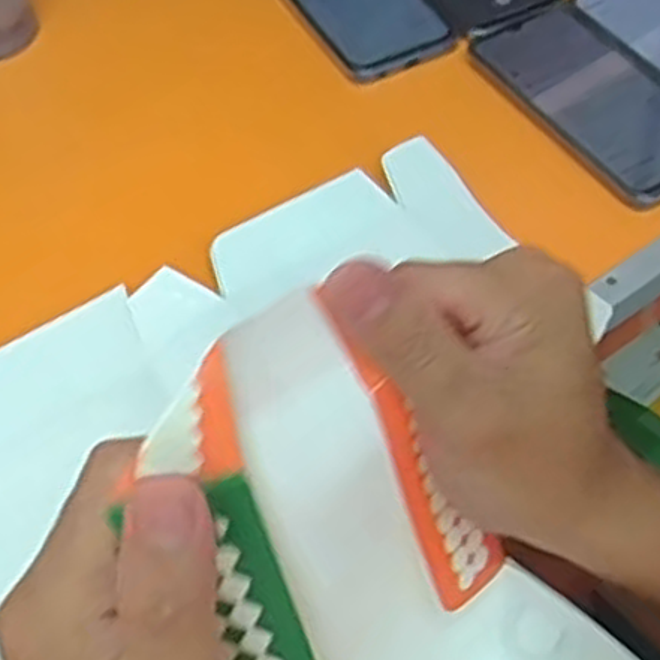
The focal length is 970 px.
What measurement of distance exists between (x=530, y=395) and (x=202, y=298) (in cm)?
25.3

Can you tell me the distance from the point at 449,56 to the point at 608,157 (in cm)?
13.0

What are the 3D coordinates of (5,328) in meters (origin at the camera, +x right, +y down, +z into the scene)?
(-0.168, -0.003, 0.547)

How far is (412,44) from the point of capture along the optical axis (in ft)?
1.94

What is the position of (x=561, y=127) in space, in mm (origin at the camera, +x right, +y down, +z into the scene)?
(136, -117, 541)

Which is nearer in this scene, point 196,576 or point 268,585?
point 196,576

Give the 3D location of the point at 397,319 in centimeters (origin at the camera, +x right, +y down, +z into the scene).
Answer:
(1.9, -0.3, 26.1)

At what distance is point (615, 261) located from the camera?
1.639 feet

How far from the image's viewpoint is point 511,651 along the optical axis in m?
0.35

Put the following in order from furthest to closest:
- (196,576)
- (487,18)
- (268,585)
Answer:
1. (487,18)
2. (268,585)
3. (196,576)

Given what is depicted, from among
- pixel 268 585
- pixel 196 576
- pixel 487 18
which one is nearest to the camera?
pixel 196 576

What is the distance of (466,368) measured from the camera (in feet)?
0.88

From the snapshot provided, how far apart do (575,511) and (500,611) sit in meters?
0.07

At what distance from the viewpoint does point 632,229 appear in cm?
50.1

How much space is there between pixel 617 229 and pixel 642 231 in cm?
1.5

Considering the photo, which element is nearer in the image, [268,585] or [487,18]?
[268,585]

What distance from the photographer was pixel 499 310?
274mm

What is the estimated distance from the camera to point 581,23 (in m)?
0.59

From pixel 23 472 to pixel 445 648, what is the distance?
21.2 cm

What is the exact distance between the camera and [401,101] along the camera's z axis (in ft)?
1.90

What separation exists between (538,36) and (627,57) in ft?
0.20

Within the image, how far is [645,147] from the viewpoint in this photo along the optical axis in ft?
1.73
